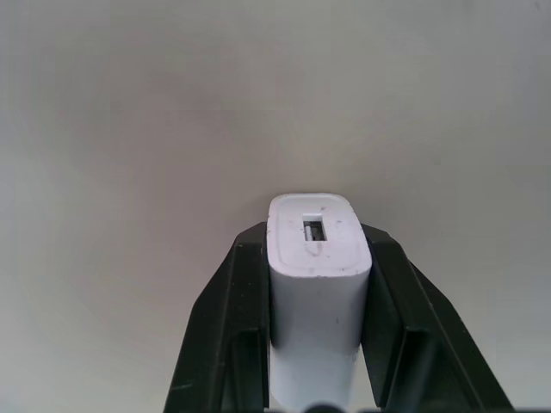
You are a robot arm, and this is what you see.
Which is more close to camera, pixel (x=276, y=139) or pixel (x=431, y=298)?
Pixel (x=431, y=298).
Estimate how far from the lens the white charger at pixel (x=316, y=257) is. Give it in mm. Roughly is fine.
Roughly 73 mm.
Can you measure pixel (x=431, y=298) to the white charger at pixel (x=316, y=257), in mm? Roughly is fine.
Roughly 24 mm.
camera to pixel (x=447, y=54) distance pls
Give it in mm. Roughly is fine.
Roughly 82 mm.
